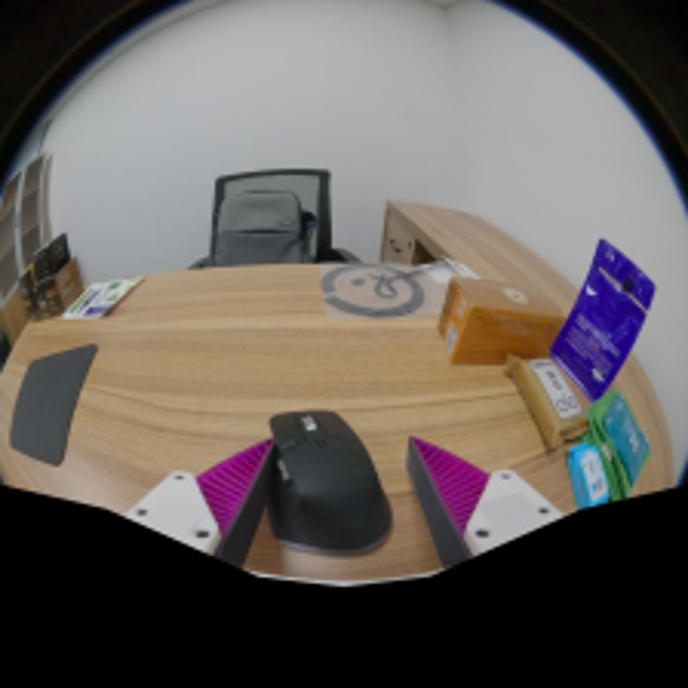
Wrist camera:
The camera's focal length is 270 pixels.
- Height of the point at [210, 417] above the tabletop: 0.0 inches
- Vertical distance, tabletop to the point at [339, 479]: 2.3 inches
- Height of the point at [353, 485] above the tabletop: 2.2 inches
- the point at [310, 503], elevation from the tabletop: 2.1 inches
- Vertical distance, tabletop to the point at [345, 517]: 1.7 inches
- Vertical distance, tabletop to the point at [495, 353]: 0.7 inches
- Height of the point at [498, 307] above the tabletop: 3.0 inches
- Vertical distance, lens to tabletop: 7.7 inches
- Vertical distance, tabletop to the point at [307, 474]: 2.4 inches
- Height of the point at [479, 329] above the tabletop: 2.0 inches
